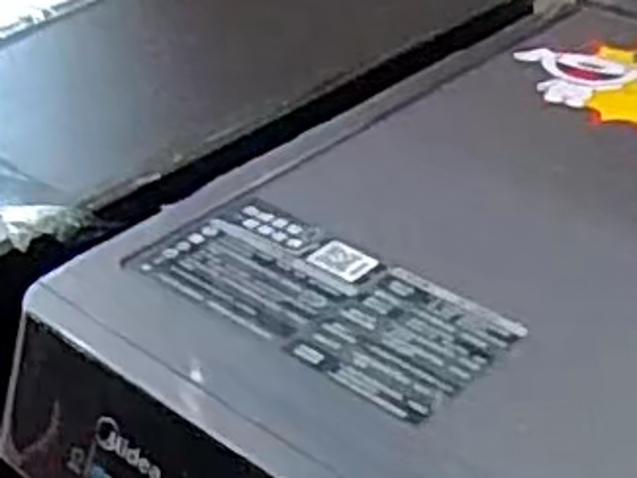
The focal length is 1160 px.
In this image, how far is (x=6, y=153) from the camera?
2.267 feet

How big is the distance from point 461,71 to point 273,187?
211 millimetres

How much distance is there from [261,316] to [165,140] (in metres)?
0.19

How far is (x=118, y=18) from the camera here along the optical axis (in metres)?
0.88

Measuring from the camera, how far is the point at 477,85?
800 millimetres

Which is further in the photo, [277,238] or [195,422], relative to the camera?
[277,238]

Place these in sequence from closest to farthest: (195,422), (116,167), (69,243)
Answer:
(195,422), (69,243), (116,167)

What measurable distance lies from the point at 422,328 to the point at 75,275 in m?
0.18

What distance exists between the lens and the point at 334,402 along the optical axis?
522 mm

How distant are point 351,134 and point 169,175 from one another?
0.403 feet

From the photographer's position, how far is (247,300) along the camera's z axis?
58.6cm

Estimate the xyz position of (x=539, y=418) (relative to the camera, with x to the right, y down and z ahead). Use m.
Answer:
(0.100, 0.081, 0.530)

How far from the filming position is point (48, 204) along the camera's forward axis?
2.090 ft

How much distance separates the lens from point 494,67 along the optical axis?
32.51 inches

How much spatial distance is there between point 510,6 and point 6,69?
1.334 ft

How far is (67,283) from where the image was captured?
0.58m

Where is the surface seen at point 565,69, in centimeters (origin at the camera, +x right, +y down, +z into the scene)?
(17.2, -11.8, 82.9)

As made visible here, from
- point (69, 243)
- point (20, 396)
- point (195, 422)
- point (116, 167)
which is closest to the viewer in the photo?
point (195, 422)

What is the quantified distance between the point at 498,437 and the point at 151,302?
18.7 cm

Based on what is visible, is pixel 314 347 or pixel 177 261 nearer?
pixel 314 347

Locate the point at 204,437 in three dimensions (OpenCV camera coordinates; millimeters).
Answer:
(-49, 86, 499)

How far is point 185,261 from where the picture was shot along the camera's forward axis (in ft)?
2.00

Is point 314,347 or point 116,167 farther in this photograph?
point 116,167
